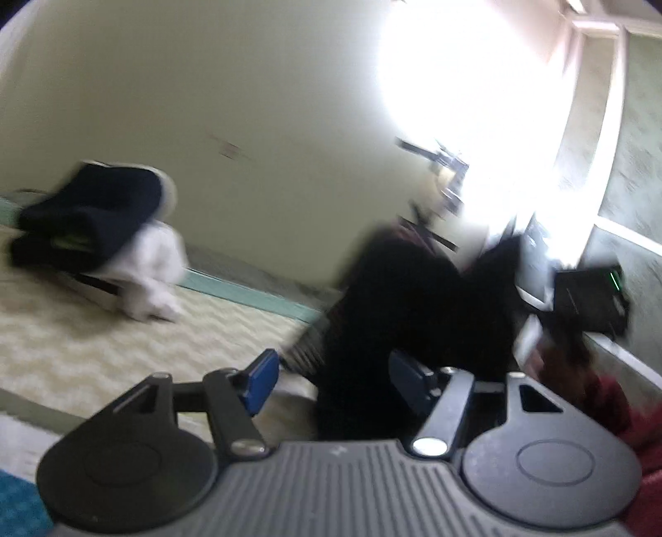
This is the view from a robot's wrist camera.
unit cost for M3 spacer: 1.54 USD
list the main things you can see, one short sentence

A two-jawed gripper, a pile of dark and white cloth, a cream patterned bed cover, a blurry dark figure or clothing, a pale wall and a bright light.

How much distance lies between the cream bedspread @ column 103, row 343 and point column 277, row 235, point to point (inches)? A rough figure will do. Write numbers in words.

Seventeen inches.

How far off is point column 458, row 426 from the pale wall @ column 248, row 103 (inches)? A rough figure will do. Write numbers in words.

Twenty-three inches.

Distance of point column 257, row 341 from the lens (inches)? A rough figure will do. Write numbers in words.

Fifteen inches.

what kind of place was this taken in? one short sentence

It looks like an indoor room, probably a bedroom, with a bed or mat against a pale wall.

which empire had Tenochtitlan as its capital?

The Aztec Empire

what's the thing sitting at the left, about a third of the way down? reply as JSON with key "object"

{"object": "pile of dark and white fabric, likely clothes"}

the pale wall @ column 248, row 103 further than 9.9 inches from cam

Yes.

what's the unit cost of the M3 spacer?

1.54 USD

